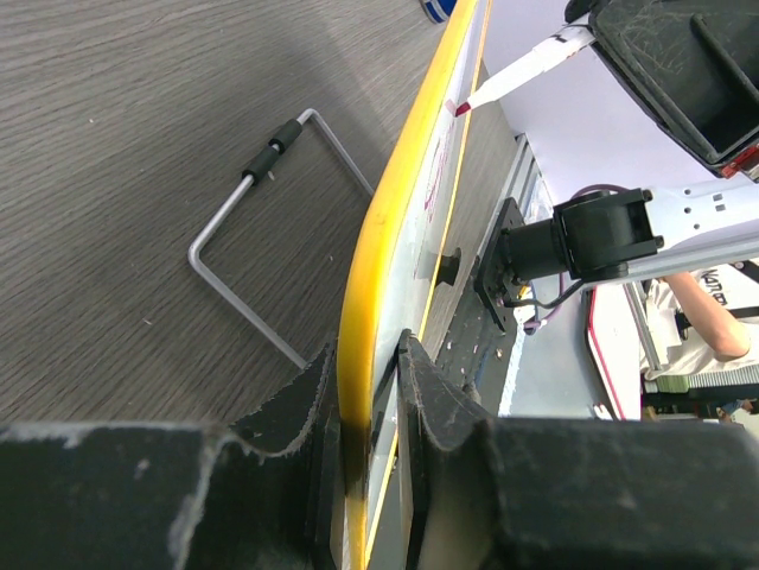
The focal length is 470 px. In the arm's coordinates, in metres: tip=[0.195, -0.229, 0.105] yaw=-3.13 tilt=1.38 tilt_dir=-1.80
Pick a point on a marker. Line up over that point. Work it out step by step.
Marker: pixel (575, 36)
Spot straight below the gripper: (203, 380)
Gap right in the picture ≈ 0.025 m
Gap up in the picture ≈ 0.106 m
Picture right, in the arm's axes = (cos(yaw), sin(yaw)) = (cos(-3.13), sin(-3.13)) = (-1.000, -0.012)
Picture up, in the arm's axes = (-sin(yaw), cos(yaw)) = (0.012, -1.000)
Move = gap right × picture right + gap up × picture up = 0.025 × (-1.000, -0.012) + 0.106 × (0.012, -1.000) = (-0.024, -0.106) m
New position = tip + move = (0.195, -0.229) + (-0.024, -0.106) = (0.171, -0.335) m
Distance to move = √((-0.024)² + (-0.106)²) = 0.109 m
Lined up before the move (within 0.02 m)? 0.109 ≥ 0.02, so no
